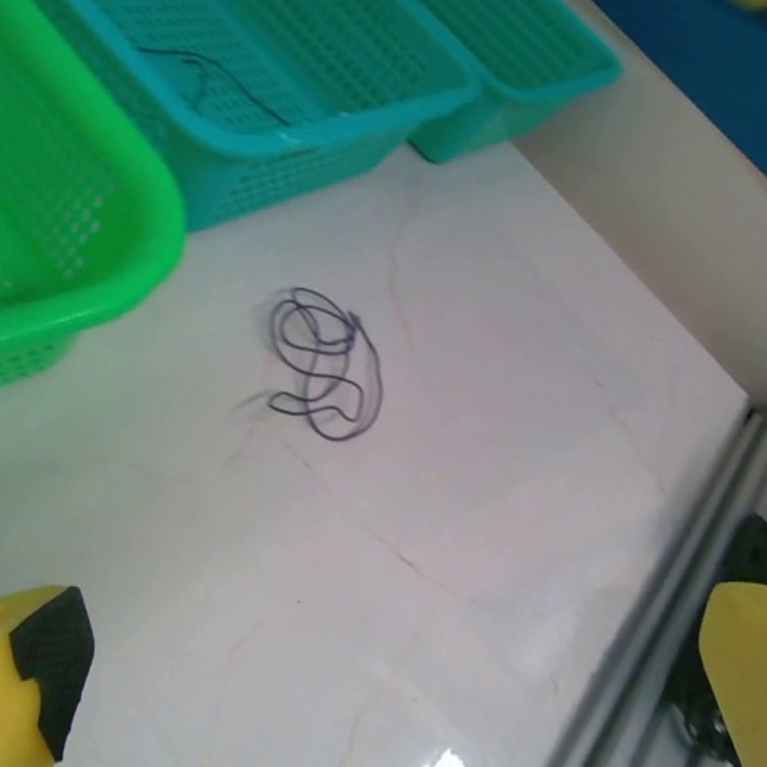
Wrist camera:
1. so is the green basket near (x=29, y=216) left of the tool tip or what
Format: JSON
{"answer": true}
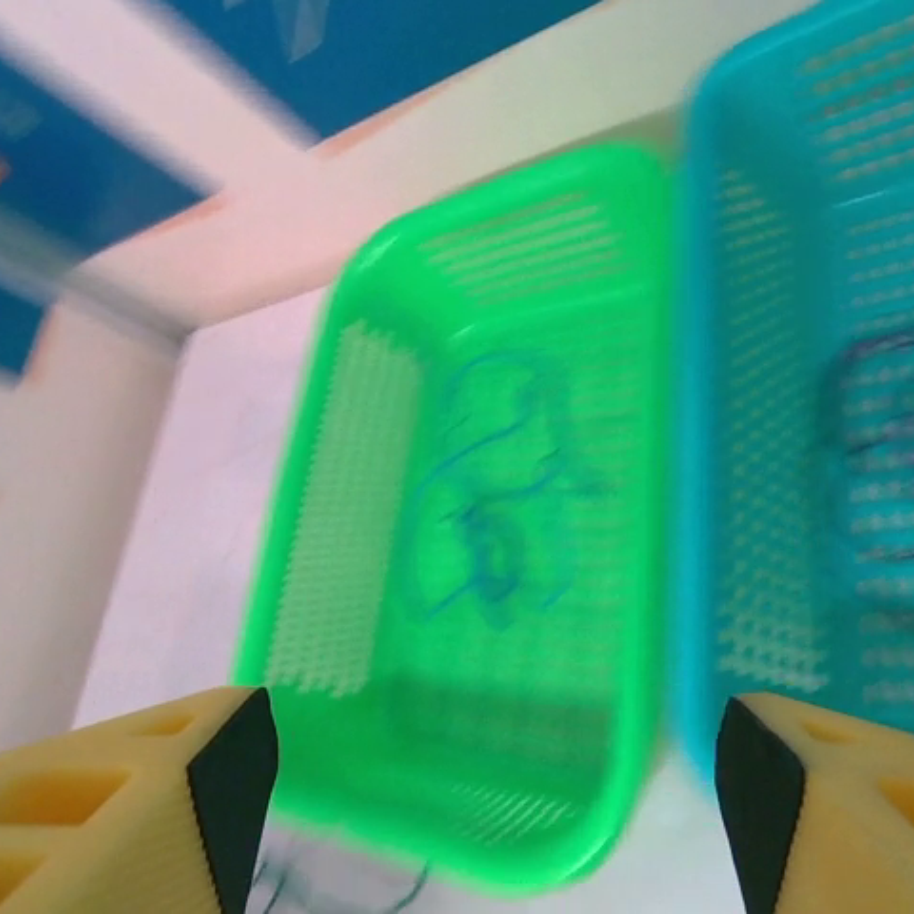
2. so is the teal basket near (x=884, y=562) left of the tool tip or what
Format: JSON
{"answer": false}
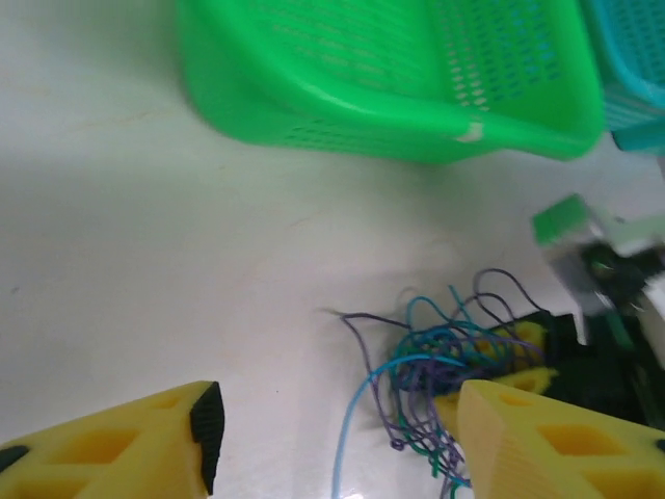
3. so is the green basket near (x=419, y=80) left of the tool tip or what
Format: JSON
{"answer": false}
